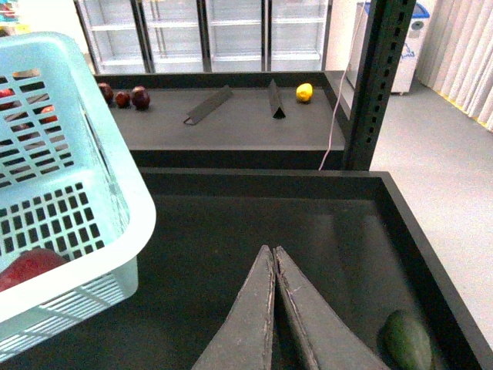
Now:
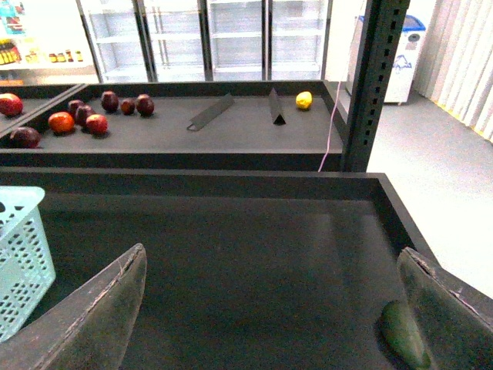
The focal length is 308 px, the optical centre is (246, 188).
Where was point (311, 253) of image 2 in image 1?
[312, 257]
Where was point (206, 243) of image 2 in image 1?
[203, 245]
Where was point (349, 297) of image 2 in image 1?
[351, 303]
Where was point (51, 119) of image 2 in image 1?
hidden
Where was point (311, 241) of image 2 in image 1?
[312, 243]
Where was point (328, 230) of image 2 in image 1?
[330, 232]
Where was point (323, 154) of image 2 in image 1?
[324, 151]
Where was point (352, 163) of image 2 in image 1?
[354, 161]
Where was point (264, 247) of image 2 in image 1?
hidden
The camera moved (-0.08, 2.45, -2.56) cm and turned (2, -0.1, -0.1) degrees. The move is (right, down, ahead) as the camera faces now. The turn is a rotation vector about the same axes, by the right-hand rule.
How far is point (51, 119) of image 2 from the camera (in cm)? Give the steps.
In image 1: hidden, so can't triangulate
Estimated depth ≈ 115.8 cm
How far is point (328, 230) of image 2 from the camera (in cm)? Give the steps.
In image 1: (330, 232)
Lens distortion: small
With the camera's turn undone = (330, 232) rotated by (-2, 0.1, 0.1) degrees = (331, 243)
Parallax in y = 243 - 230 = 13 px
Pixels from centre = 243 - 188 = 55 px
Depth = (focal length * move down - pixels from centre * move ahead) / parallax = (308 * 2.45 - 55 * (-2.56)) / 13 = (754.6 - (-140.8)) / 13 = 895.4 / 13 = 68.9 cm
